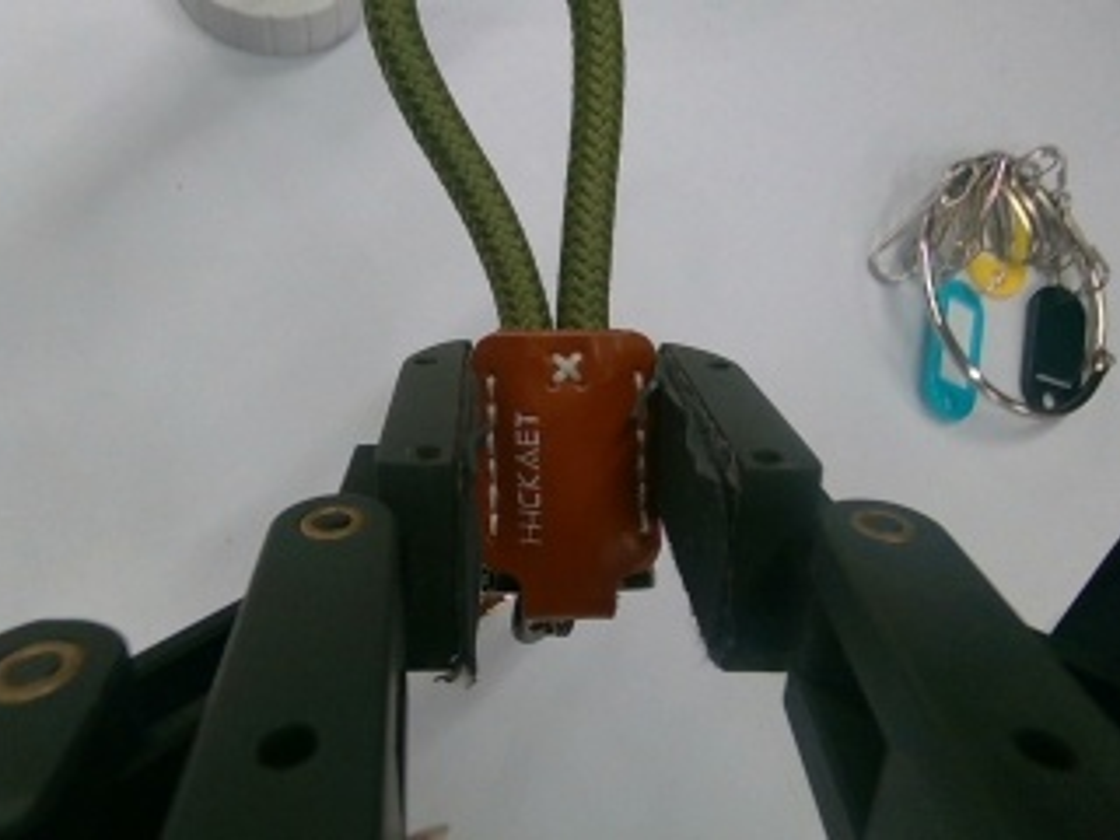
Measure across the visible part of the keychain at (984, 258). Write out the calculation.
True size ~ 8.7 cm
Opposite edges: (949, 169), (1046, 413)
Size in the image = sqrt((1046 - 949)**2 + (413 - 169)**2) = 263 px
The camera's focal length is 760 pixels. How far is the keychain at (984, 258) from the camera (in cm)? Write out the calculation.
Depth = focal length * true size / size in the image = 760 * 8.7 / 263 = 25.1 cm
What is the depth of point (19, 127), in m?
0.204
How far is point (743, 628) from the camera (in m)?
0.083
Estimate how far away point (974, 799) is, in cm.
4.8
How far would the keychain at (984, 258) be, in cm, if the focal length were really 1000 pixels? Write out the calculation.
Depth = focal length * true size / size in the image = 1000 * 8.7 / 263 = 33.1 cm
